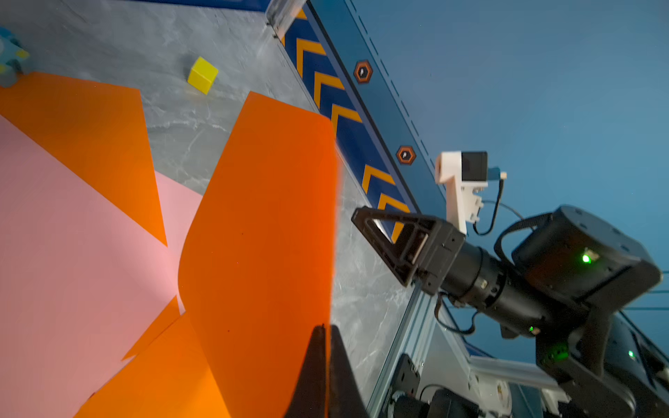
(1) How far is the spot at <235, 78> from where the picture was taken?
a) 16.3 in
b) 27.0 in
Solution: a
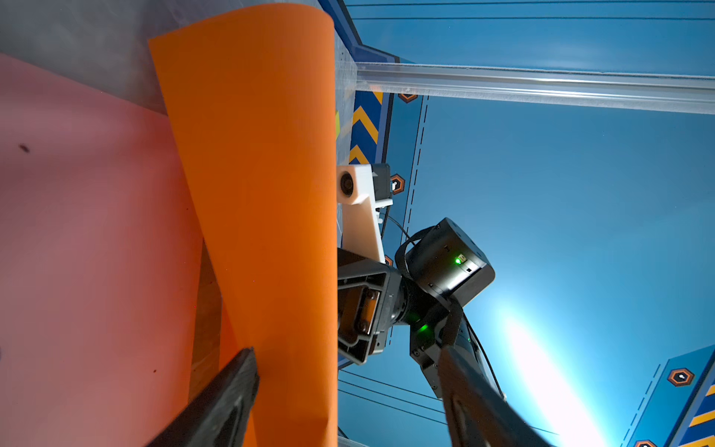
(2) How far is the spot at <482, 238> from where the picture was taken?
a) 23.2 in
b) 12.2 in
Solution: a
